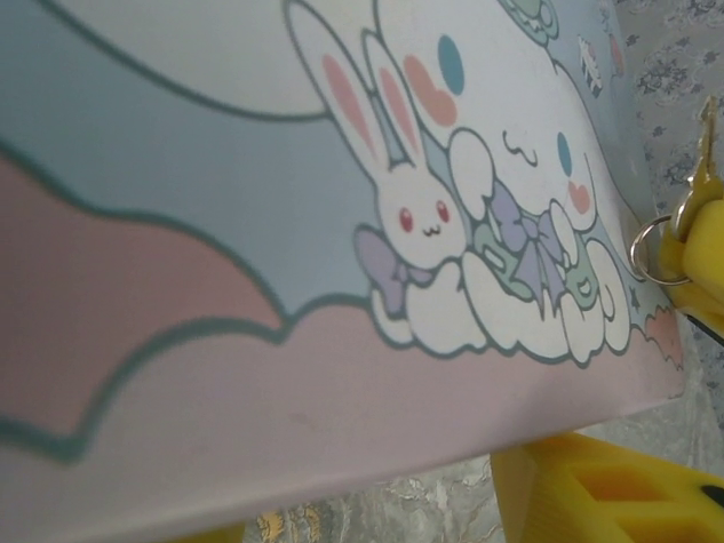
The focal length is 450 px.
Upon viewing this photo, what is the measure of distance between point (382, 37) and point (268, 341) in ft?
0.145

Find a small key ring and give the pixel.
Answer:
[653,249]

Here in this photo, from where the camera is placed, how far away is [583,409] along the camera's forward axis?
0.258ft

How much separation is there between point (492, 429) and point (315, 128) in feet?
0.154

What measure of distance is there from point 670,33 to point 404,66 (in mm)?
627

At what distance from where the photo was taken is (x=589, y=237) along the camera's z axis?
0.090m

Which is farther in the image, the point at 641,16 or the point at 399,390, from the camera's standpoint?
the point at 641,16

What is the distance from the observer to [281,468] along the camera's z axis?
0.142 ft

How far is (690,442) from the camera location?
0.390m

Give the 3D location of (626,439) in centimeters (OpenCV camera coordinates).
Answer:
(16.9, 10.8, 28.2)

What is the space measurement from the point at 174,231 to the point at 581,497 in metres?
0.061

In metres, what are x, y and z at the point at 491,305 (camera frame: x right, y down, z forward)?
(0.019, 0.005, 0.067)

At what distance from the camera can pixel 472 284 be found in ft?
0.213

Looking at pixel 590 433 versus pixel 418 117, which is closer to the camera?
pixel 418 117

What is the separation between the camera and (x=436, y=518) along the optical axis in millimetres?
146

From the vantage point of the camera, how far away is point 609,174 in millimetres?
103

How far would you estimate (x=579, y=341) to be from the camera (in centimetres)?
8.0
